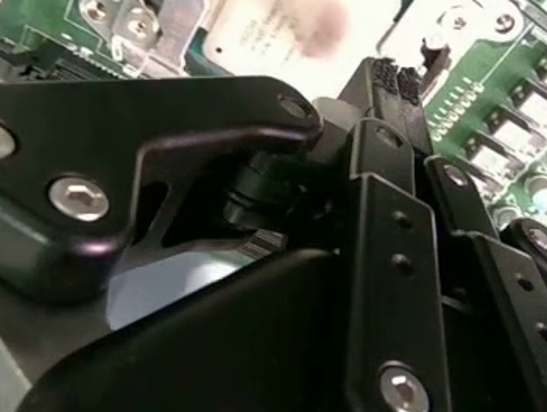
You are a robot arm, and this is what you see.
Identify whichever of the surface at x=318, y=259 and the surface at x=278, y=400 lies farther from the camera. The surface at x=318, y=259.
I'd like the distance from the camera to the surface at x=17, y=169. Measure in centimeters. 7.6 cm.
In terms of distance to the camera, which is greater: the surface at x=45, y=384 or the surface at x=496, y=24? The surface at x=496, y=24.
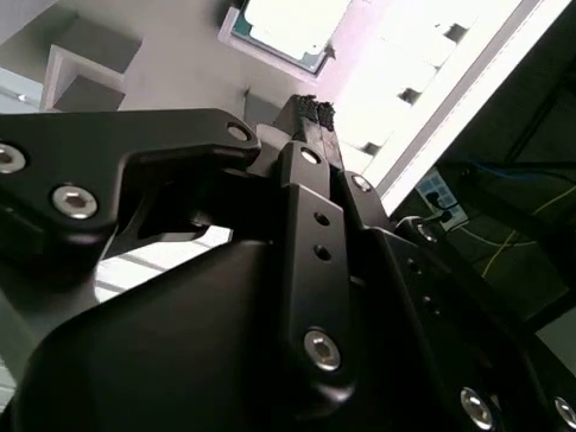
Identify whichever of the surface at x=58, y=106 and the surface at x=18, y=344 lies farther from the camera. The surface at x=58, y=106.
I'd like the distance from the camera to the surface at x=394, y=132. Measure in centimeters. 28.6 cm.
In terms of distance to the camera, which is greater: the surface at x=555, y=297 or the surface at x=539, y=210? The surface at x=555, y=297.
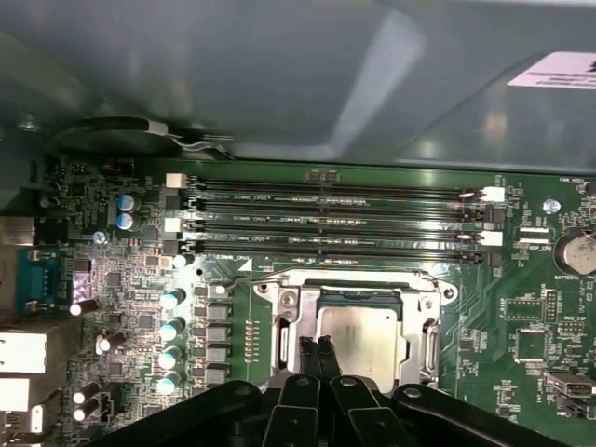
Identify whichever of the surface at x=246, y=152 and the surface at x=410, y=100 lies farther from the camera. The surface at x=246, y=152.
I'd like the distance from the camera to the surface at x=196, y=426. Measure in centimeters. 9.2 cm.
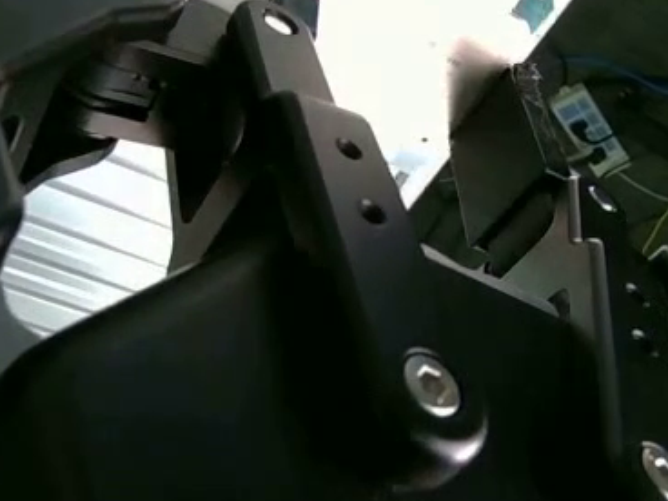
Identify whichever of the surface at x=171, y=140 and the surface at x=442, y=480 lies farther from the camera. The surface at x=171, y=140.
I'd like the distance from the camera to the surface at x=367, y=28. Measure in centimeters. 14.1 cm.
